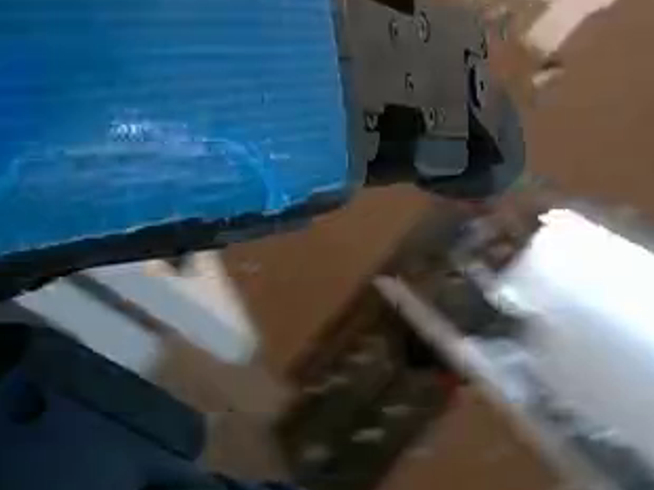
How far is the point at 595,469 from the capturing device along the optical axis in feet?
7.38

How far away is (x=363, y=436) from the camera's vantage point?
2850 millimetres

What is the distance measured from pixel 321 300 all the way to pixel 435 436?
1213 millimetres

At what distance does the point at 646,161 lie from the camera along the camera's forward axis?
2935mm

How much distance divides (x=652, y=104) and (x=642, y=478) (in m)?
1.48

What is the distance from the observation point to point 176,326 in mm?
1153

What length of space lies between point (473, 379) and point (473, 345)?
34.8 centimetres

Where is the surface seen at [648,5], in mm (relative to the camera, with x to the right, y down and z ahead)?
(1333, -983, 3501)

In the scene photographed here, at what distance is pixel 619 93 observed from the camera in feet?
10.76

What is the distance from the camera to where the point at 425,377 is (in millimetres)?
2813

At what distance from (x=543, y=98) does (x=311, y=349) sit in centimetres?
145.9

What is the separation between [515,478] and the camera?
2.24 m

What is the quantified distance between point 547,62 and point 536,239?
98.3 cm

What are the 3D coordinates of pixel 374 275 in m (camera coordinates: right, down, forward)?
(0.206, 0.136, 3.568)

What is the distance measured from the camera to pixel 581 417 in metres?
2.51

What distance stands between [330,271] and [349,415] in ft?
3.12

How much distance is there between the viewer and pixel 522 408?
8.032 feet

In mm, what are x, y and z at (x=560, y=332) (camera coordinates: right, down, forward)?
(802, 301, 2804)
